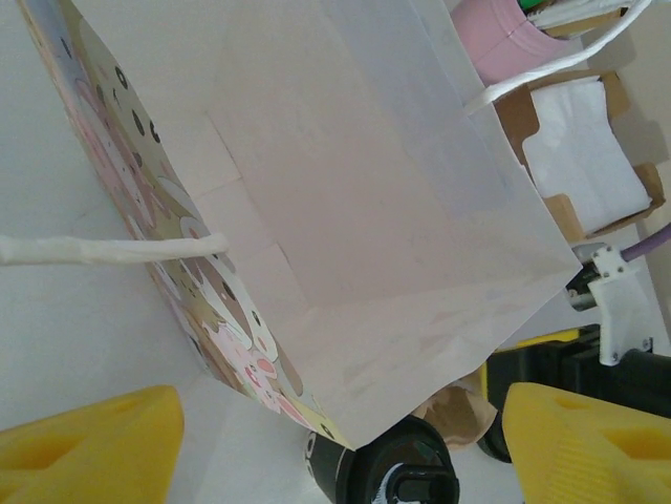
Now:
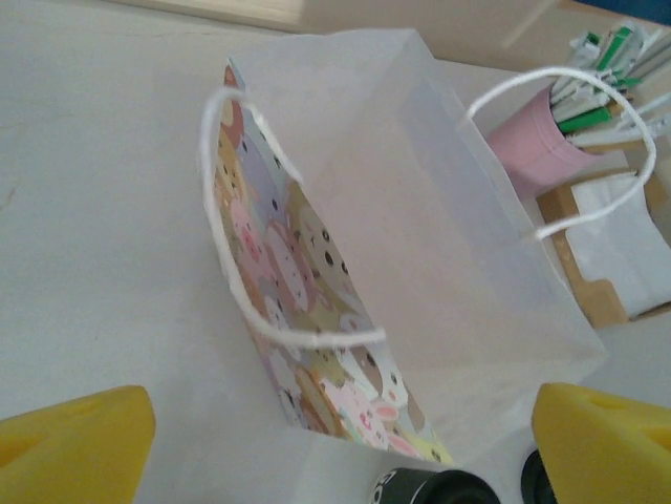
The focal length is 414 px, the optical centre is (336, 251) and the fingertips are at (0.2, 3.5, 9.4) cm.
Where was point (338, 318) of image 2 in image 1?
[178, 226]
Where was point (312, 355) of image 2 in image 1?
[183, 290]
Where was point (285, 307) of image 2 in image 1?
[140, 224]
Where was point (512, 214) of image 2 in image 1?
[452, 71]
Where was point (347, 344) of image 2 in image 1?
[199, 268]
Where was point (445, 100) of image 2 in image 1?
out of view
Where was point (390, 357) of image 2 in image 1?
[243, 287]
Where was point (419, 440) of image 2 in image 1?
[305, 407]
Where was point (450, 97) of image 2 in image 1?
out of view
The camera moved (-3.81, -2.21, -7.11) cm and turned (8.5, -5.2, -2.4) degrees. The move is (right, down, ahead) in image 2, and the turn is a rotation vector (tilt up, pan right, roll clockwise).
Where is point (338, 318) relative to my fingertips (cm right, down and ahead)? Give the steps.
In image 1: (178, 226)
Lens distortion: small
Without the rotation = (178, 226) rotated by (-8.5, 5.2, 2.4) degrees = (220, 282)
Parallax in x = 220 − 338 = -118 px
Pixels from centre = 220 − 336 = -116 px
Depth = (focal length × move right − pixels from centre × move ahead) / parallax = (414 × (-3.81) − (-116) × (-7.11)) / (-118) = (-1577.34 − 824.76) / (-118) = -2402.1 / (-118) = 20.4 cm
Right of the camera = (x − centre x) × depth / focal length = (338 − 336) × 20.4 / 414 = 0.1 cm
Down from the camera = (y − centre y) × depth / focal length = (318 − 251) × 20.4 / 414 = 3.3 cm
From the fingertips = (right, down, depth) − fingertips = (0.1, 3.3, 20.4) − (0.2, 3.5, 9.4) = (-0.1, -0.2, 11.0) cm
Between the fingers? no
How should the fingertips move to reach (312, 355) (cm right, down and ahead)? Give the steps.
In image 1: (183, 290)
Lens distortion: small
Without the rotation = (183, 290) rotated by (-8.5, 5.2, 2.4) degrees = (219, 346)
Parallax in x = 219 − 312 = -93 px
Pixels from centre = 219 − 336 = -117 px
Depth = (focal length × move right − pixels from centre × move ahead) / parallax = (414 × (-3.81) − (-117) × (-7.11)) / (-93) = (-1577.34 − 831.87) / (-93) = -2409.21 / (-93) = 25.9 cm
Right of the camera = (x − centre x) × depth / focal length = (312 − 336) × 25.9 / 414 = -1.5 cm
Down from the camera = (y − centre y) × depth / focal length = (355 − 251) × 25.9 / 414 = 6.5 cm
From the fingertips = (right, down, depth) − fingertips = (-1.5, 6.5, 25.9) − (0.2, 3.5, 9.4) = (-1.7, 3.0, 16.5) cm
Between the fingers? no
